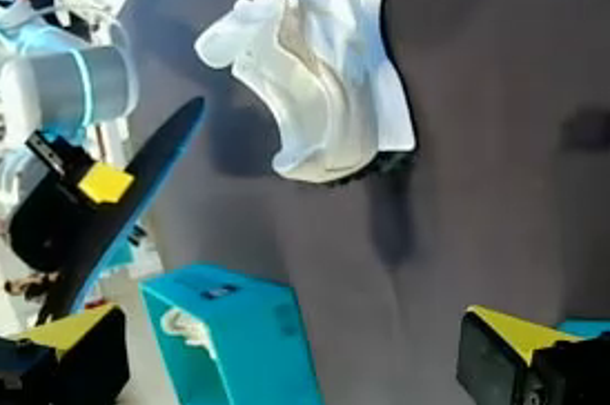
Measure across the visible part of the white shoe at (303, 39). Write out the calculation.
Actual size: about 16.0 cm
Opposite edges: (203, 61), (379, 23)
Size in the image = sqrt((379 - 203)^2 + (61 - 23)^2) = 180 px
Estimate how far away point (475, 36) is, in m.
0.347
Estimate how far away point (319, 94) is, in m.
0.383
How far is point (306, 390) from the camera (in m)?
0.635
